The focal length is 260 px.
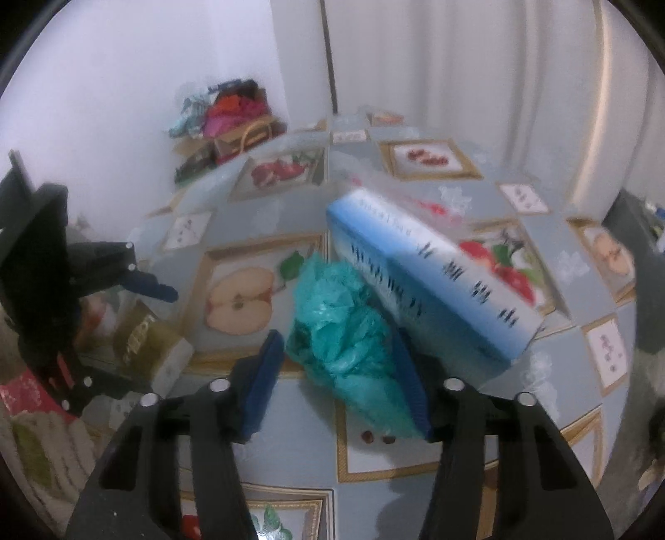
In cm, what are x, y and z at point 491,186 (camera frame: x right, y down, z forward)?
(16.3, -9.6, 23.4)

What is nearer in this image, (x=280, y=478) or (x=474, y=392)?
(x=474, y=392)

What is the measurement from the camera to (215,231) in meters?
0.217

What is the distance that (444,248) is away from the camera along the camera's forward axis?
0.100 metres

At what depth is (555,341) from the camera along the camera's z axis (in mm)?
117

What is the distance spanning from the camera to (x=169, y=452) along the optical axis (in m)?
0.048

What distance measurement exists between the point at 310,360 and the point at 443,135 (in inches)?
15.33

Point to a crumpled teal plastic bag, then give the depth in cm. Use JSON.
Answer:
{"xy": [345, 332], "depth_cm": 11.1}

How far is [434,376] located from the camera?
79mm

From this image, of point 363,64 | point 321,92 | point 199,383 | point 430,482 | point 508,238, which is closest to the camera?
point 430,482

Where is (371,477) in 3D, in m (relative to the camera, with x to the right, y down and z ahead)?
(0.014, 0.091, 0.088)

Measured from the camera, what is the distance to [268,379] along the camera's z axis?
0.088 meters

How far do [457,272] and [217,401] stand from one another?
3.79 inches

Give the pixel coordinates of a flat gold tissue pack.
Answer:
(141, 337)

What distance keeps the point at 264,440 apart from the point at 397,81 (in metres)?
1.140

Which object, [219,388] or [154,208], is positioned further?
[154,208]

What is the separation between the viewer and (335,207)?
4.93 inches

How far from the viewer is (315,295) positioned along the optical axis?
0.389 ft

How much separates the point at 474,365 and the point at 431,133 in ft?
1.255
